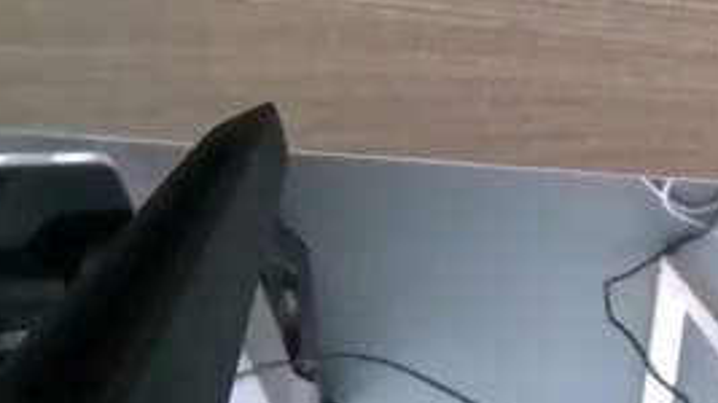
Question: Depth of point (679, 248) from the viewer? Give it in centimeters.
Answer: 115.6

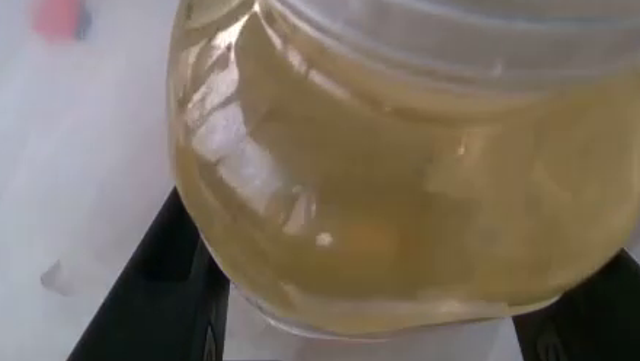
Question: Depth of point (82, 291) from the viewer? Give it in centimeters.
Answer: 16.7

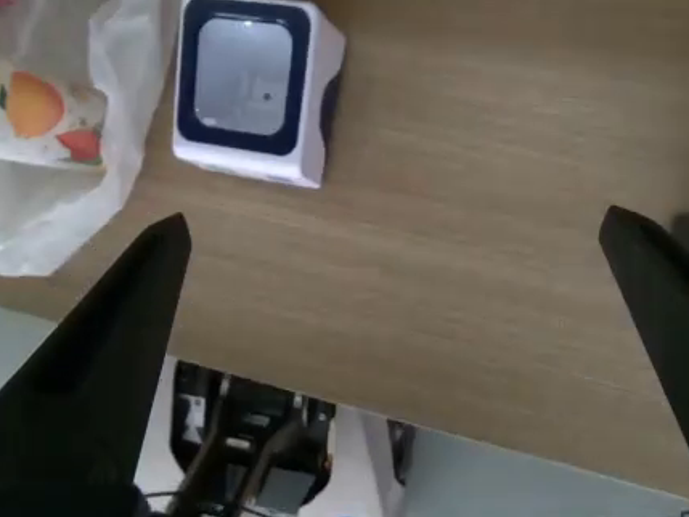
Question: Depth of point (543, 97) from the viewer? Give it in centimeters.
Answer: 34.0

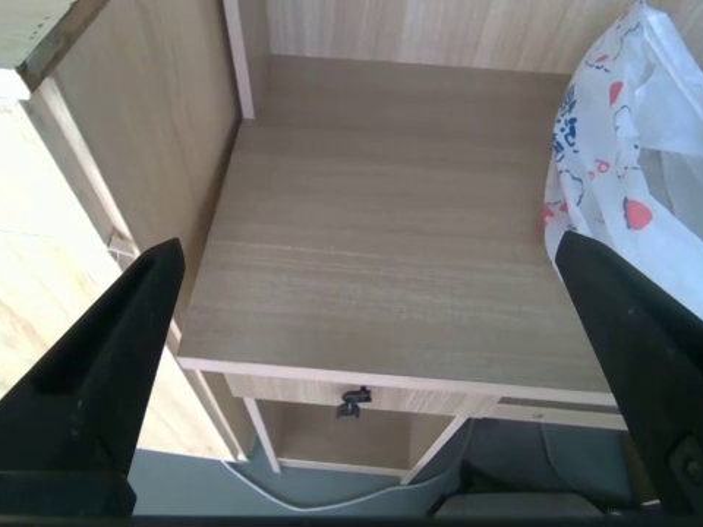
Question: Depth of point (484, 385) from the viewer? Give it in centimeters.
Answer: 42.9

